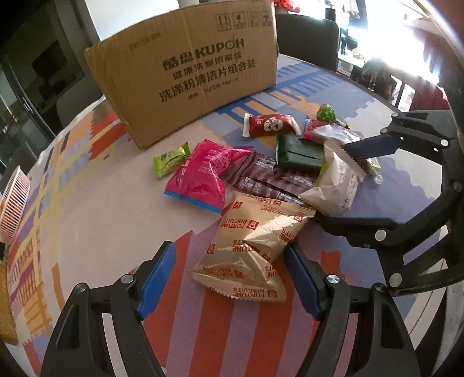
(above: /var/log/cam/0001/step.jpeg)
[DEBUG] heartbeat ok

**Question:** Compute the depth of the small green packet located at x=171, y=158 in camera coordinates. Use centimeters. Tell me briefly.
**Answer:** Approximately 17.1 cm.

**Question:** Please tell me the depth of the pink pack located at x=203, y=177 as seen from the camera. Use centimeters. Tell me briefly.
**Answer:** The depth is 13.9 cm.

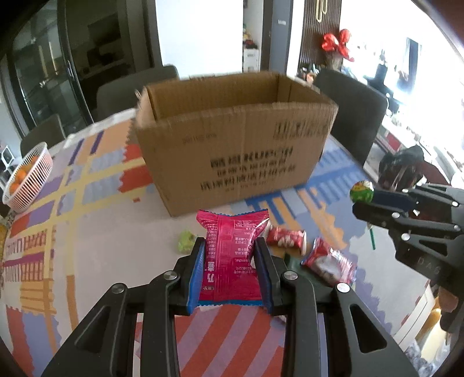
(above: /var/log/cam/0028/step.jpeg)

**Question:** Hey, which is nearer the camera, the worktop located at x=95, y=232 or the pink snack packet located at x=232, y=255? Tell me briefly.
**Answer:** That would be the pink snack packet.

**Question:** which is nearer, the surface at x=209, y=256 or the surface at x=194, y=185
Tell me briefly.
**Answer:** I'd say the surface at x=209, y=256.

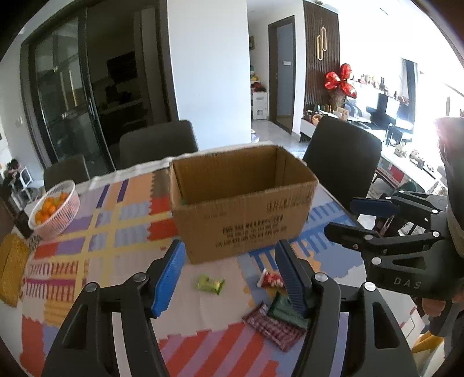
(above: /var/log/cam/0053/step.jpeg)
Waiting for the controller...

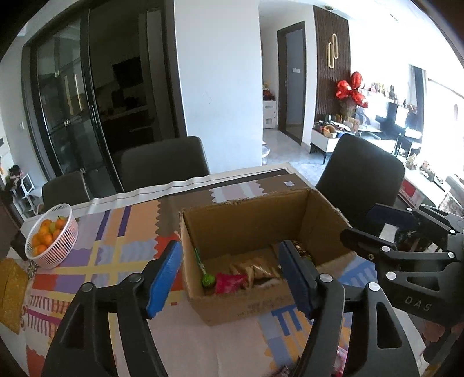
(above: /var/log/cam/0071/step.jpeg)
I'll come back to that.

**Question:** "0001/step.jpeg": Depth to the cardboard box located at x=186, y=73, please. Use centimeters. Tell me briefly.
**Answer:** That's 15.5 cm.

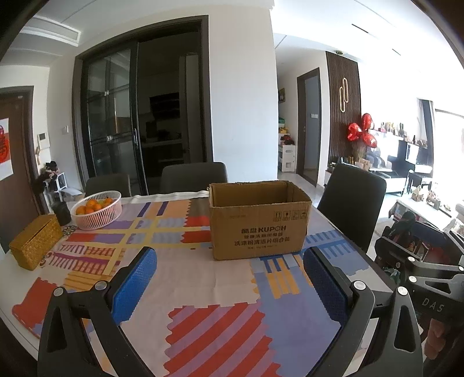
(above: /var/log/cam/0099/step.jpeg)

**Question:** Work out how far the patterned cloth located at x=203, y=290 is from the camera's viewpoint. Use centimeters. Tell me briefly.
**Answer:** It's roughly 33.2 cm from the lens.

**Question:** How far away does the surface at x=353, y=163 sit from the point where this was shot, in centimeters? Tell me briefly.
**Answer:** The camera is 226.9 cm from the surface at x=353, y=163.

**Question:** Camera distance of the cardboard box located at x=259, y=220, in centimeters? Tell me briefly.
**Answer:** Maybe 37.2 cm.

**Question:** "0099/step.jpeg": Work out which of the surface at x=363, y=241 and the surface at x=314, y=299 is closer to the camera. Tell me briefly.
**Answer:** The surface at x=314, y=299 is the nearer one.

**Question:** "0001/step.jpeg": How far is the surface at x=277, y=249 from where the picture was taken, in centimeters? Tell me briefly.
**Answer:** Its depth is about 10.1 cm.

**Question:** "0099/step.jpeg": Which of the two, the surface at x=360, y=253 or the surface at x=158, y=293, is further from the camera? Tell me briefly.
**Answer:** My answer is the surface at x=360, y=253.

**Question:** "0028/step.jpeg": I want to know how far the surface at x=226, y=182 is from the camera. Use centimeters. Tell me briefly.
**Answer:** Around 21.7 cm.

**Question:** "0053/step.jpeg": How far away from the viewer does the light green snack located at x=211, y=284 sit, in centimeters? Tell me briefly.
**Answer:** 27.5 cm or so.

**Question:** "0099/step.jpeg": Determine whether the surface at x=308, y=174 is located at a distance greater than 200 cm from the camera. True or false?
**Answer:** True.

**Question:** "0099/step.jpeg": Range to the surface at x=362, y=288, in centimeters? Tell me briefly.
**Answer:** 5.9 cm, roughly.

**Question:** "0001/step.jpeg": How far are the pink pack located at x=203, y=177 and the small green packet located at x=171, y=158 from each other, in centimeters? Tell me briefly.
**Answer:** Roughly 5.5 cm.

